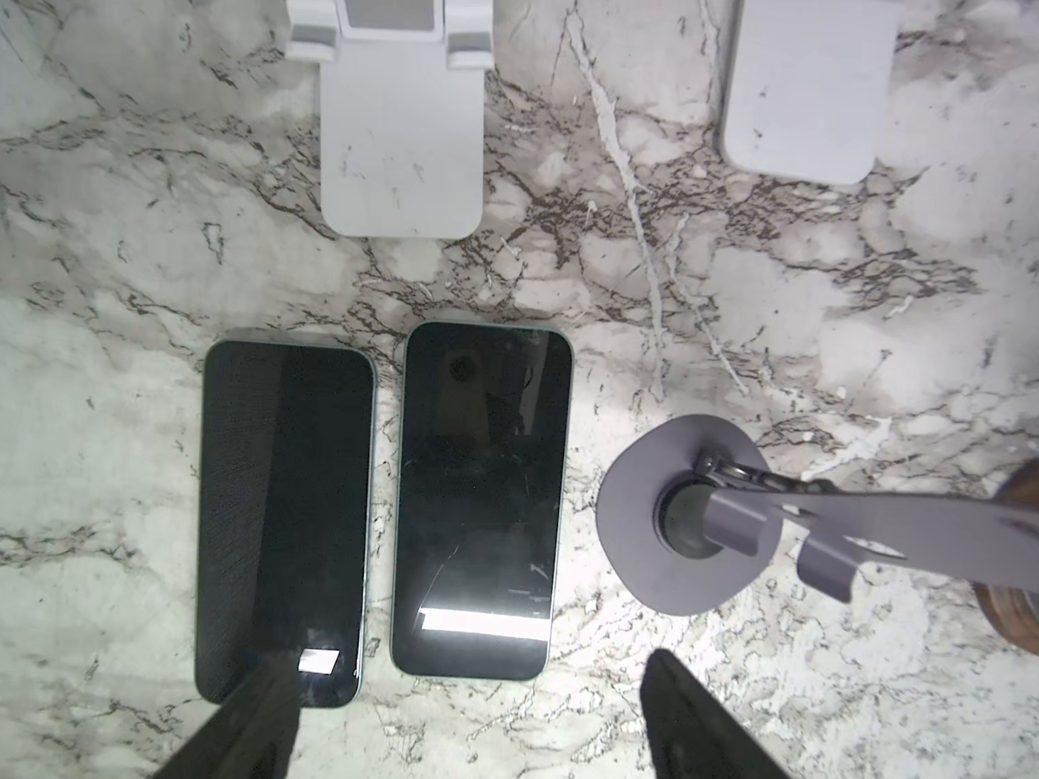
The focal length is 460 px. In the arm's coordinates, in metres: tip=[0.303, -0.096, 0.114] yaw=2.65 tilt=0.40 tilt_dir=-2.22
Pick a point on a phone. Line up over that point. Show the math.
Phone: at (486, 390)
Spot straight below the gripper: (447, 519)
Error right in the picture ≈ 0.016 m
Error up in the picture ≈ 0.052 m
Picture right, in the arm's axes = (cos(yaw), sin(yaw)) = (cos(2.65), sin(2.65)) = (-0.882, 0.472)
Picture up, in the arm's axes = (-sin(yaw), cos(yaw)) = (-0.472, -0.882)
Move = error right × picture right + error up × picture up = 0.016 × (-0.882, 0.472) + 0.052 × (-0.472, -0.882) = (-0.039, -0.038) m
Target = tip + move = (0.303, -0.096) + (-0.039, -0.038) = (0.264, -0.134) m
Distance to move = √((-0.039)² + (-0.038)²) = 0.054 m
Already lined up (within 0.02 m)? 0.054 ≥ 0.02, so no
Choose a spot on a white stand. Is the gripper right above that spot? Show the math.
White stand: at (813, 46)
Spot straight below the gripper: (447, 519)
Error right in the picture ≈ 0.150 m
Error up in the picture ≈ 0.181 m
Picture right, in the arm's axes = (cos(yaw), sin(yaw)) = (cos(2.65), sin(2.65)) = (-0.882, 0.472)
Picture up, in the arm's axes = (-sin(yaw), cos(yaw)) = (-0.472, -0.882)
Move = error right × picture right + error up × picture up = 0.150 × (-0.882, 0.472) + 0.181 × (-0.472, -0.882) = (-0.218, -0.089) m
Target = tip + move = (0.303, -0.096) + (-0.218, -0.089) = (0.085, -0.185) m
Distance to move = √((-0.218)² + (-0.089)²) = 0.235 m
Lined up (within 0.02 m)? 0.235 ≥ 0.02, so no
